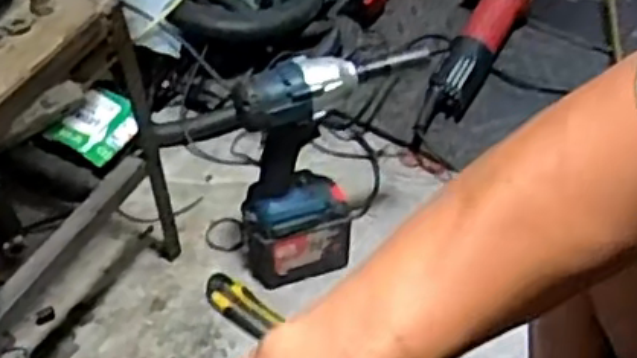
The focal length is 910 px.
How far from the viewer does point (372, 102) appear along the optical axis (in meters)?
1.23

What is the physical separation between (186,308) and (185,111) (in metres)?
0.33

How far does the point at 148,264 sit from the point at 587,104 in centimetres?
74.1

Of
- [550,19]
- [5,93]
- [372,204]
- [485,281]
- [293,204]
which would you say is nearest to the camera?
[485,281]

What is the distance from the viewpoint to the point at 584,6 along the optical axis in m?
1.35

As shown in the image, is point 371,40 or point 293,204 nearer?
point 293,204

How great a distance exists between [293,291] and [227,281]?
0.254ft

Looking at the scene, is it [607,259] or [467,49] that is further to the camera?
[467,49]

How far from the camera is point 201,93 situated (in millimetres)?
1285

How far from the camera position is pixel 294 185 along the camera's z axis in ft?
3.29

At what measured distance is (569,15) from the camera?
133.1cm

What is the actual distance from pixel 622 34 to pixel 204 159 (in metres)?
0.63

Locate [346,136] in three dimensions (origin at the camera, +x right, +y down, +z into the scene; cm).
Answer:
(3.9, -5.9, 124.2)

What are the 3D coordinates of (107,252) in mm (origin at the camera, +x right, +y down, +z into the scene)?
(-259, 89, 1114)

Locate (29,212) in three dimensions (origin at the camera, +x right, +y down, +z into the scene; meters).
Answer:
(-0.365, 0.042, 1.146)

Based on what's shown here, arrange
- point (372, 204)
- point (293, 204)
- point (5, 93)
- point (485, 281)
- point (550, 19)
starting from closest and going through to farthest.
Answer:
point (485, 281)
point (5, 93)
point (293, 204)
point (372, 204)
point (550, 19)

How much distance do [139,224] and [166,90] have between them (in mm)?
237

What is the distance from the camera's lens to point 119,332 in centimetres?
102.2

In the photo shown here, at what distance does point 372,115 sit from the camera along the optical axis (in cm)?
124.1

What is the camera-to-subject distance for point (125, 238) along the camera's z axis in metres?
1.12

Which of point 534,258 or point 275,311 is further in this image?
point 275,311

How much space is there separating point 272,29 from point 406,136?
0.830 feet

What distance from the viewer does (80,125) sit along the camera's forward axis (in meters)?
1.21
